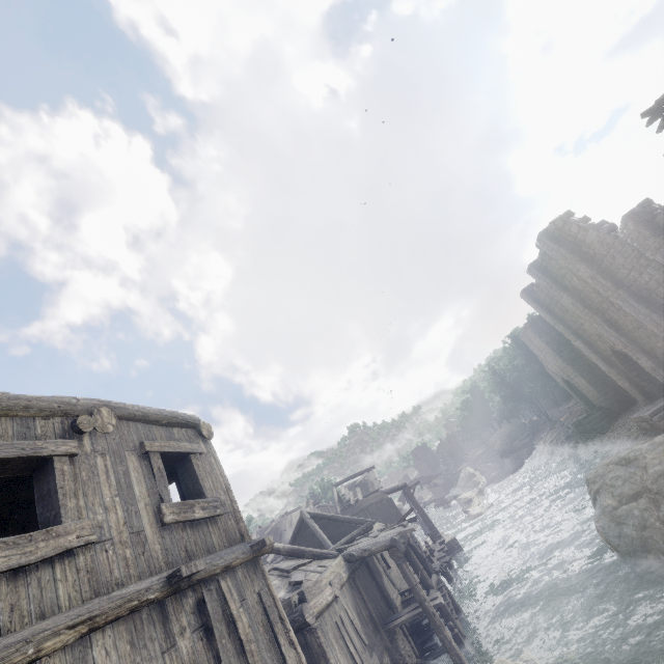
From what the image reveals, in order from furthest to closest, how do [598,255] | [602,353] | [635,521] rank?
[602,353] → [598,255] → [635,521]

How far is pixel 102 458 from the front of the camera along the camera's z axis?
490 centimetres

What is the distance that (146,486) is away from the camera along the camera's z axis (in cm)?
519

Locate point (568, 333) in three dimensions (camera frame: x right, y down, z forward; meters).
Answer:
(19.62, 0.13, 27.59)

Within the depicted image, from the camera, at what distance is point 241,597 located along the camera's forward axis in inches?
205

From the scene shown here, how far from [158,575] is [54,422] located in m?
2.54

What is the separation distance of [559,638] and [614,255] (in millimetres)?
17774

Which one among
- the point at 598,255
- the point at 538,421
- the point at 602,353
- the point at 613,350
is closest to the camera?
the point at 598,255

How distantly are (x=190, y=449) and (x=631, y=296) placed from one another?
2325cm

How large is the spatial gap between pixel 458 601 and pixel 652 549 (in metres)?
12.0

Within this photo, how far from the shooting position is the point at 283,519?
35.3 m

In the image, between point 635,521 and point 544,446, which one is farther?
point 544,446

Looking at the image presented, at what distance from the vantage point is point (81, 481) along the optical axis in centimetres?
445

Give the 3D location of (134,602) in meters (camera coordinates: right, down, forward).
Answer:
(-2.31, 3.15, 3.87)

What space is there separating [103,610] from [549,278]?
94.5 ft

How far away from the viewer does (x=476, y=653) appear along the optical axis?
13.7 metres

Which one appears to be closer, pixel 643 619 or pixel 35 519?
pixel 35 519

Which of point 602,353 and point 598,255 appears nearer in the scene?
point 598,255

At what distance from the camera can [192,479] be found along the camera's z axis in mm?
6172

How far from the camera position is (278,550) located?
14.8 metres

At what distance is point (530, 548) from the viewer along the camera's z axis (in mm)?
20281

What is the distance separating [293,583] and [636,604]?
11490 mm

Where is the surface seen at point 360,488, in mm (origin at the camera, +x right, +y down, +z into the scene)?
(2898, 15858, 33719)
